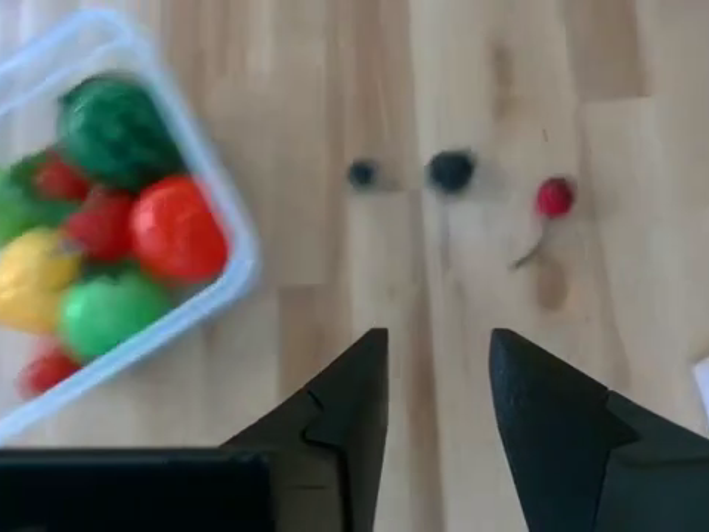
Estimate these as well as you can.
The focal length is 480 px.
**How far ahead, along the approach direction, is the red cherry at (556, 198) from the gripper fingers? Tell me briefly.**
Approx. 6.3 in.

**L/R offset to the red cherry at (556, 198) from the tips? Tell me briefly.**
About 2.8 in to the right, I think.

